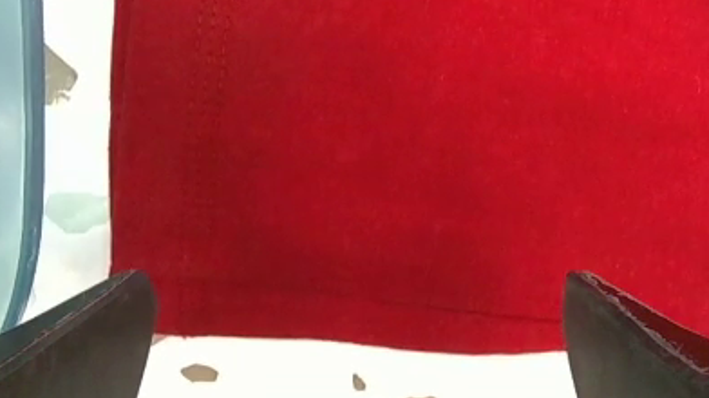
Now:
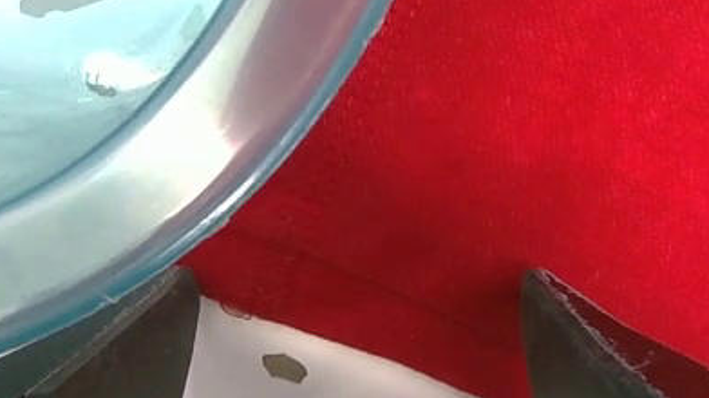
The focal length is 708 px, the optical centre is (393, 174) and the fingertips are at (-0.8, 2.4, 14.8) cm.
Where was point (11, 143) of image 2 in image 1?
out of view
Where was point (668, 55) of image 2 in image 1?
[434, 43]
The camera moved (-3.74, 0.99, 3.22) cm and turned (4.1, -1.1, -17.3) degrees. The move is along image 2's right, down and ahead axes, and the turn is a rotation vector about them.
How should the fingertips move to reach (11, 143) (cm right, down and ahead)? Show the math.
Same point in image 1: out of view, so can't triangulate
Estimated depth ≈ 15.1 cm
Right of the camera = (x - centre x) × depth / focal length = (11 - 393) × 15.1 / 708 = -8.1 cm
Down from the camera = (y - centre y) × depth / focal length = (143 - 174) × 15.1 / 708 = -0.7 cm
From the fingertips = (right, down, depth) - fingertips = (-8.1, -0.7, 15.1) - (-0.8, 2.4, 14.8) = (-7.3, -3.1, 0.3) cm
Is that point where the fingertips would close? no
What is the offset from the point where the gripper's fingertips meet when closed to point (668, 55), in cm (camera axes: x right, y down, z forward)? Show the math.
Same point in image 1: (434, 43)
Lens distortion: small
Corrected for the turn = (434, 43) rotated by (-4.1, 1.1, 17.3) degrees = (476, 114)
Shift in x = 476 - 668 = -192 px
Pixels from centre = 476 - 393 = 83 px
Depth = (focal length × move right - pixels from centre × move ahead) / shift = (708 × (-3.74) - 83 × 3.22) / (-192) = (-2647.92 - 267.26) / (-192) = -2915.18 / (-192) = 15.2 cm
Right of the camera = (x - centre x) × depth / focal length = (668 - 393) × 15.2 / 708 = 5.9 cm
Down from the camera = (y - centre y) × depth / focal length = (55 - 174) × 15.2 / 708 = -2.6 cm
From the fingertips = (right, down, depth) - fingertips = (5.9, -2.6, 15.2) - (-0.8, 2.4, 14.8) = (6.7, -5.0, 0.4) cm
Is that point where the fingertips would close? no
